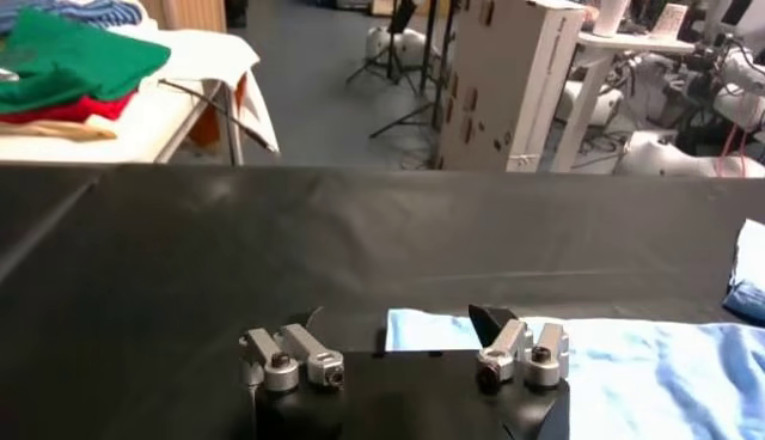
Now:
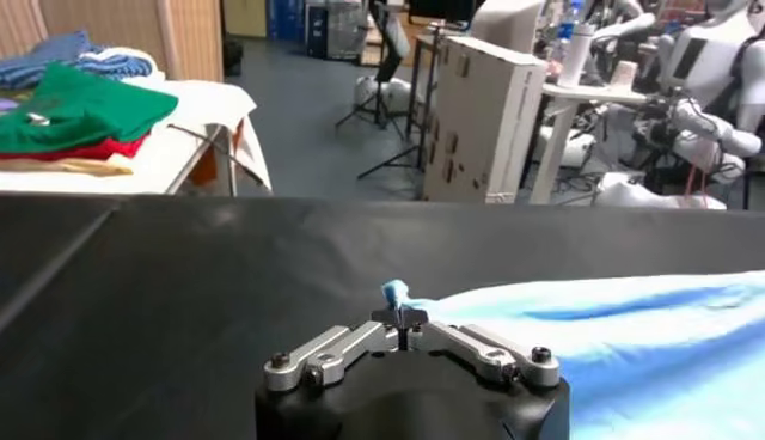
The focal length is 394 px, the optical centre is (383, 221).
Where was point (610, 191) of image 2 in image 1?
[637, 152]
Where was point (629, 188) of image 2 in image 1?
[659, 148]
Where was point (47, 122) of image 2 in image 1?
[15, 77]
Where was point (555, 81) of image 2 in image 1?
[590, 29]
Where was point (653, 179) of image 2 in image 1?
[686, 139]
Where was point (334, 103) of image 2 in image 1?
[344, 57]
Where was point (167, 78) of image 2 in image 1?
[162, 27]
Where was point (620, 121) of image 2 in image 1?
[651, 74]
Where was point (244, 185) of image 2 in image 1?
[248, 148]
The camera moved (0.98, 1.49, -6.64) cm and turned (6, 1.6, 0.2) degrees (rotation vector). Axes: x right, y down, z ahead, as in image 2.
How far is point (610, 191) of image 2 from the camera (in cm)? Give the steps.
Same point in image 1: (637, 152)
Lens distortion: small
Corrected for the turn = (637, 152) rotated by (-6, -1.6, -0.2) degrees = (618, 194)
Parallax in x = 618 - 610 = 8 px, too small to triangulate
Estimated depth ~ 205.1 cm
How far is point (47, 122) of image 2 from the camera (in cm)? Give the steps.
Same point in image 1: (15, 77)
Lens distortion: small
Corrected for the turn = (15, 77) rotated by (-6, -1.6, -0.2) degrees = (6, 120)
Parallax in x = 6 - 47 = -41 px
Pixels from centre = 6 - 383 = -377 px
Depth = (focal length * move right - pixels from centre * move ahead) / parallax = (394 * 0.98 - (-377) * (-6.64)) / (-41) = (386.12 - 2503.28) / (-41) = -2117.16 / (-41) = 51.6 cm
